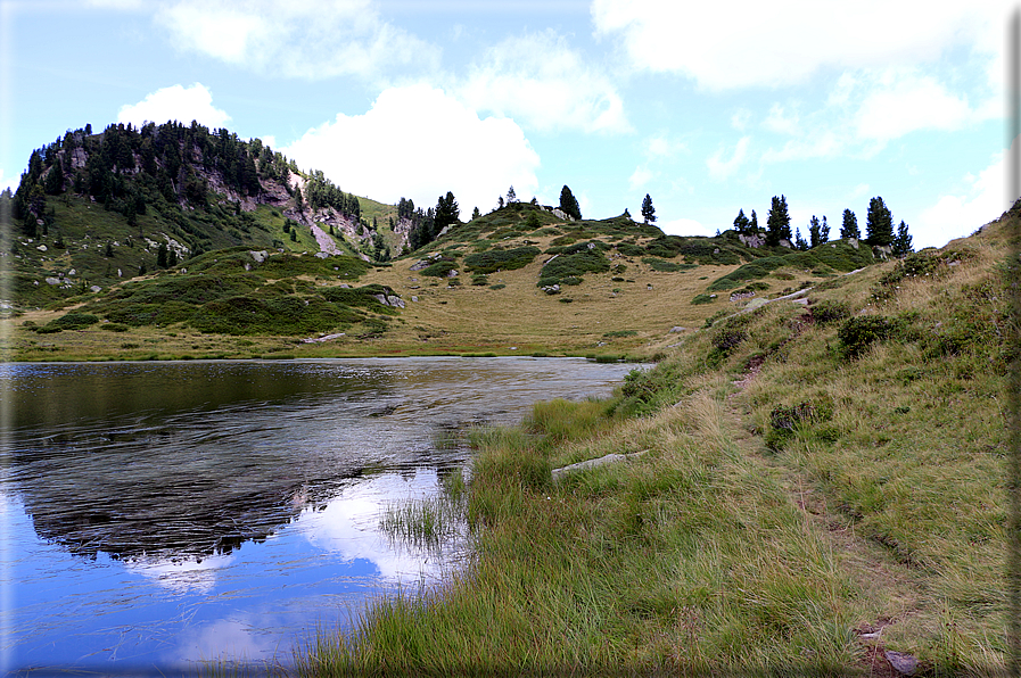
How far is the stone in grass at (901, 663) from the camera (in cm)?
368.4
